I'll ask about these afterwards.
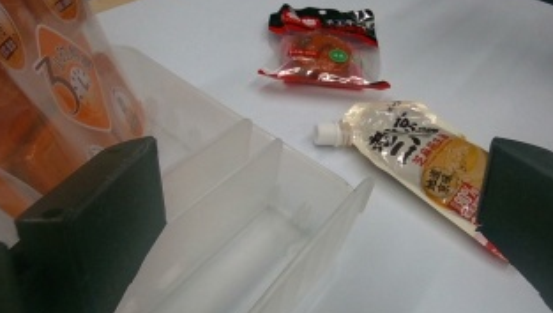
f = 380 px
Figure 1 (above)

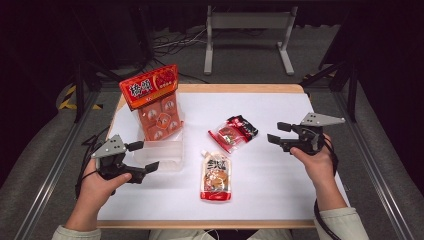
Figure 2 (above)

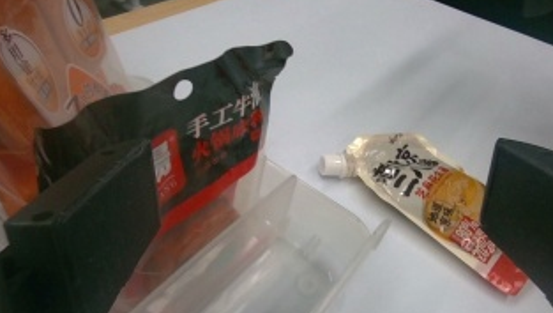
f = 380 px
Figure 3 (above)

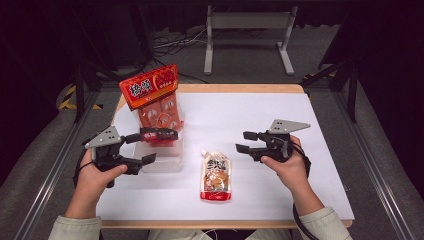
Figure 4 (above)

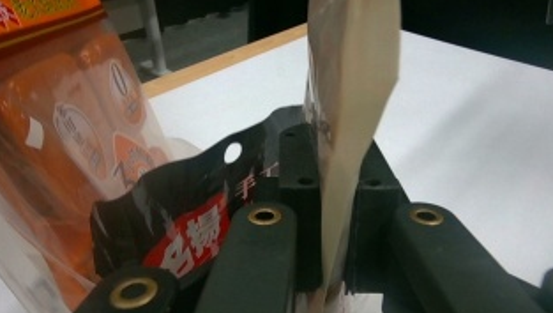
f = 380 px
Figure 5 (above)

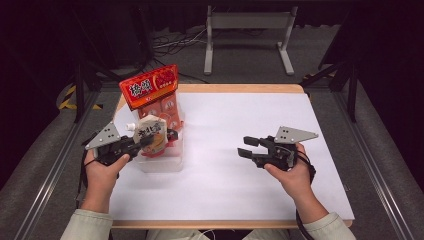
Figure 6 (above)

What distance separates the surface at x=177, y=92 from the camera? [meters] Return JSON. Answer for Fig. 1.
{"answer_m": 0.270}
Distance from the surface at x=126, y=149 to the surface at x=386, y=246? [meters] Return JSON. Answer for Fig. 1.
{"answer_m": 0.194}
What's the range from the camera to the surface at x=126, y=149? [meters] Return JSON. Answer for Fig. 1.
{"answer_m": 0.092}
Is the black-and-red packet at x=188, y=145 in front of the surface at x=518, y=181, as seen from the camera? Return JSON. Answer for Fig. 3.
{"answer": false}
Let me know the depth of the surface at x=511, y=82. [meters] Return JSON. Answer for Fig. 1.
{"answer_m": 0.379}
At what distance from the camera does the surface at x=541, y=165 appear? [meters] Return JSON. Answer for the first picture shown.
{"answer_m": 0.076}
